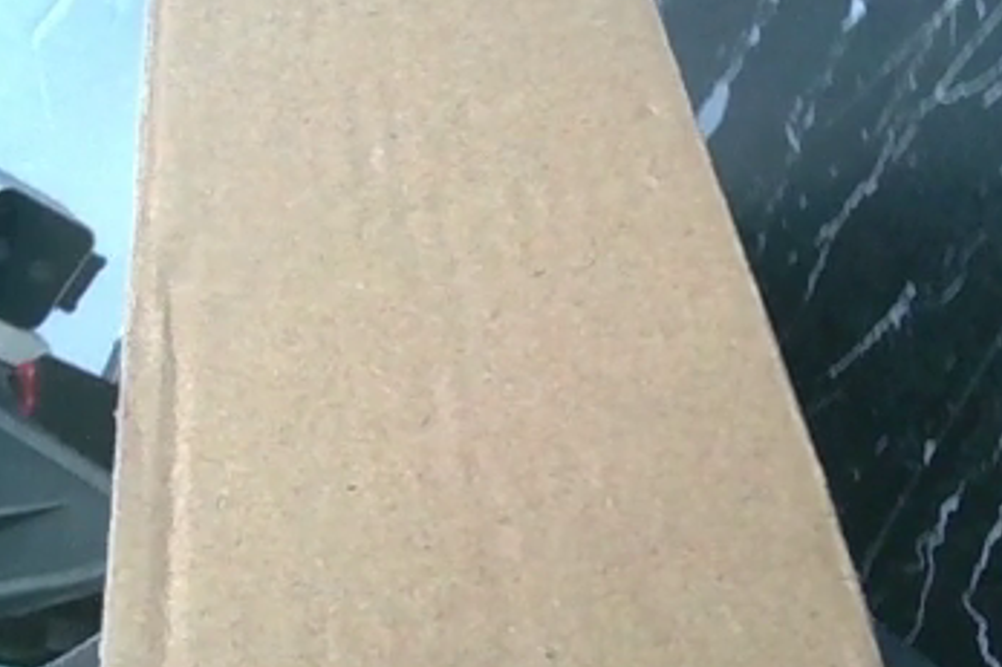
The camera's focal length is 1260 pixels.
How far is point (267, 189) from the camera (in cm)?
12.4
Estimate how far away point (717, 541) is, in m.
0.101
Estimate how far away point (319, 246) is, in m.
0.120
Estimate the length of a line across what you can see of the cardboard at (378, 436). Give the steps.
Physical span ~ 6.0 cm
Opposite edges: (125, 408), (825, 486)
Span in the image = sqrt((825 - 125)**2 + (486 - 408)**2) = 704 px
